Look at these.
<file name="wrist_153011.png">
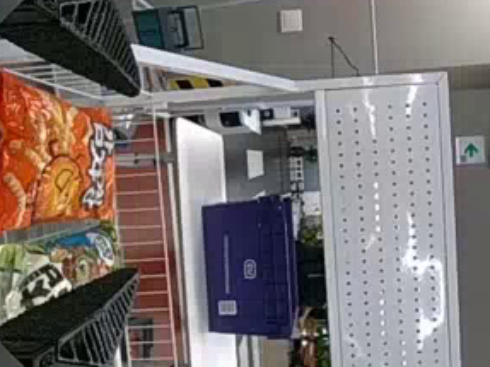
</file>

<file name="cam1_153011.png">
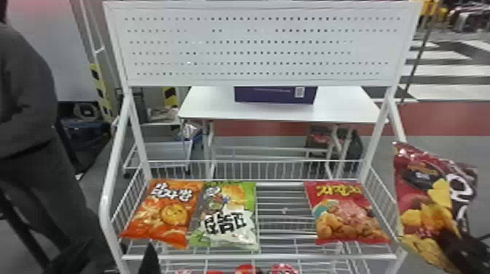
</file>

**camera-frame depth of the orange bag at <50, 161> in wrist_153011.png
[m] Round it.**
Close to 0.4 m.

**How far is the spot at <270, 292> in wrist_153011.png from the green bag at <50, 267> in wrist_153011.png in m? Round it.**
My estimate is 1.0 m.

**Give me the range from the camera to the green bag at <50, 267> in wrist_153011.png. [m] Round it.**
That's 0.5 m.

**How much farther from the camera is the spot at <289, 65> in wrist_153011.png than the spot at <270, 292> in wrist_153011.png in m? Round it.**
Depth difference is 0.8 m.

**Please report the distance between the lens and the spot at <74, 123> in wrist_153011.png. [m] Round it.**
Roughly 0.4 m from the viewpoint.

